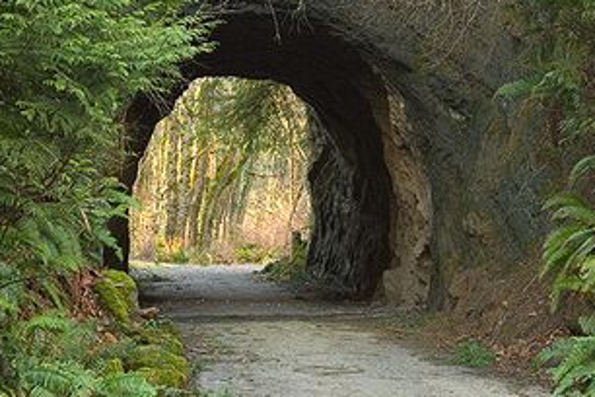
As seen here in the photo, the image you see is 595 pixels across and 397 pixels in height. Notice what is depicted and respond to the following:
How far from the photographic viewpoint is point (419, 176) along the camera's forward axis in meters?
19.9

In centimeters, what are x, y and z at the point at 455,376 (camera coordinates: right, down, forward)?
(160, 180, 1258)

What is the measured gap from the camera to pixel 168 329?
49.2 feet

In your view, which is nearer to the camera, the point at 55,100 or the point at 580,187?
the point at 55,100

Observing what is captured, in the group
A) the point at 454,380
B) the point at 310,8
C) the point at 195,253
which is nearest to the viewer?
the point at 454,380

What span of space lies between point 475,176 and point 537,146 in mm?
1657

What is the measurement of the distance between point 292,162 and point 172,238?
5173 millimetres

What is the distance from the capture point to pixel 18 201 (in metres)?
9.12

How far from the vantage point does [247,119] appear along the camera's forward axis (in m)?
31.5

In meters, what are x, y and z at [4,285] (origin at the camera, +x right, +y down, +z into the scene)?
(-2.04, 0.60, 9.01)

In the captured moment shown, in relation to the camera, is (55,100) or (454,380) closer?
(55,100)

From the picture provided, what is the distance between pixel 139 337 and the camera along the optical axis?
12.9m

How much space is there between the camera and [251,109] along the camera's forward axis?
31083mm

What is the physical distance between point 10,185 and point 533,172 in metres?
8.43

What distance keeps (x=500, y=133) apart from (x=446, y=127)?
4.60 feet

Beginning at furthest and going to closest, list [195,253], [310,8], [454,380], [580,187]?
[195,253], [310,8], [580,187], [454,380]

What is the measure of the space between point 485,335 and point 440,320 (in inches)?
79.6

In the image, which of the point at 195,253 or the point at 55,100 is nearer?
the point at 55,100

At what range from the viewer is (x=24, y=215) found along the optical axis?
9.54m

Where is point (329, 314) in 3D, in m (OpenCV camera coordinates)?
(0.52, 1.85, 20.07)

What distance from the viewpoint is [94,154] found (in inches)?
422

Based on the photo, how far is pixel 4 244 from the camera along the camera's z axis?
9.29 metres

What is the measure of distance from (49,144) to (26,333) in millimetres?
1336
